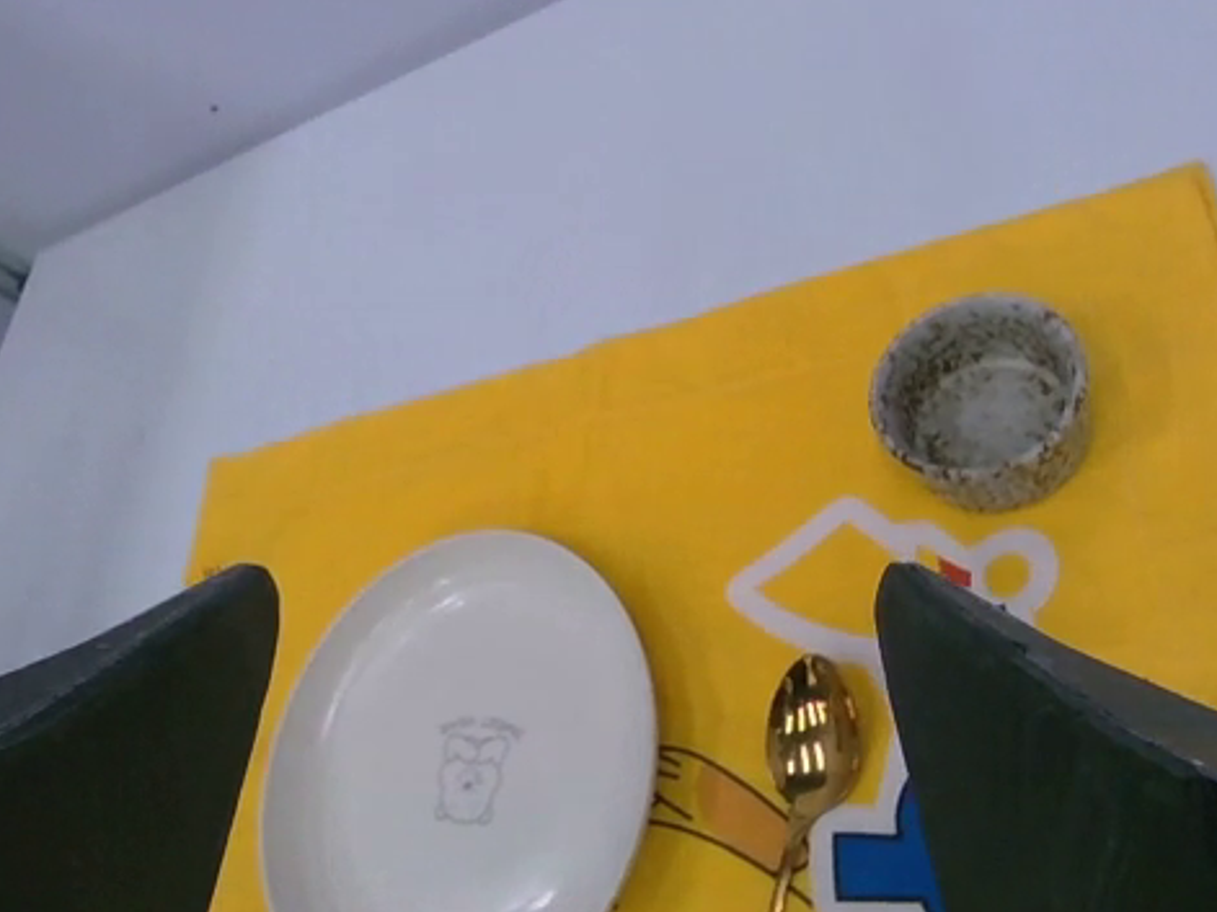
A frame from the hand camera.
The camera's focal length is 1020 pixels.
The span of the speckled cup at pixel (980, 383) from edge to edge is 7.1 centimetres.
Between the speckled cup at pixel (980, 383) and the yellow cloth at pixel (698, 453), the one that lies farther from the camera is the yellow cloth.
